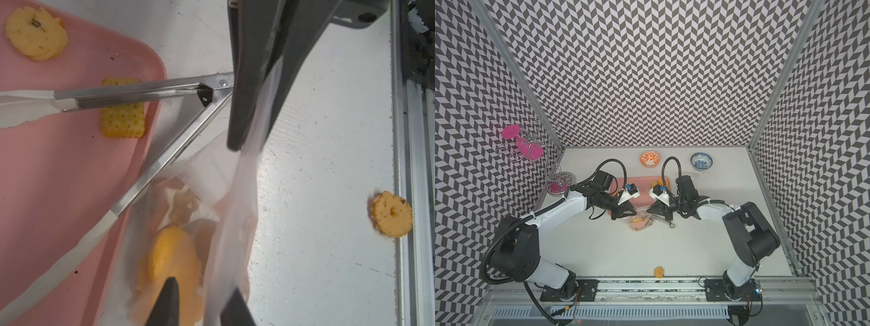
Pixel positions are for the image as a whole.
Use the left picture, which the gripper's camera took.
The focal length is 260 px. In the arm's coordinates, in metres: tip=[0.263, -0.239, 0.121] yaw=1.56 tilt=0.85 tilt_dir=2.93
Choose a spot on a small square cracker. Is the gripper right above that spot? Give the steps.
Small square cracker: at (122, 124)
Going straight down, the gripper lands at: (190, 283)
Offset right in the picture ~ -0.032 m
Offset up in the picture ~ 0.094 m
Picture right, in the arm's axes = (cos(yaw), sin(yaw)) = (cos(1.56), sin(1.56)) = (0.011, 1.000)
Picture up, in the arm's axes = (-sin(yaw), cos(yaw)) = (-1.000, 0.011)
Move = offset right * picture right + offset up * picture up = -0.032 * (0.011, 1.000) + 0.094 * (-1.000, 0.011) = (-0.094, -0.031) m
Target = tip + move = (0.263, -0.239) + (-0.094, -0.031) = (0.169, -0.270) m
Distance to move = sqrt((-0.094)**2 + (-0.031)**2) = 0.099 m
Lined up (within 0.02 m)? 0.099 >= 0.02, so no
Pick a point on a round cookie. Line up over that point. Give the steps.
Round cookie: at (35, 34)
Going straight down, the gripper lands at: (190, 283)
Offset right in the picture ~ -0.106 m
Offset up in the picture ~ 0.158 m
Picture right, in the arm's axes = (cos(yaw), sin(yaw)) = (cos(1.56), sin(1.56)) = (0.011, 1.000)
Picture up, in the arm's axes = (-sin(yaw), cos(yaw)) = (-1.000, 0.011)
Move = offset right * picture right + offset up * picture up = -0.106 * (0.011, 1.000) + 0.158 * (-1.000, 0.011) = (-0.159, -0.104) m
Target = tip + move = (0.263, -0.239) + (-0.159, -0.104) = (0.104, -0.343) m
Distance to move = sqrt((-0.159)**2 + (-0.104)**2) = 0.190 m
Already lined up (within 0.02 m)? 0.190 >= 0.02, so no
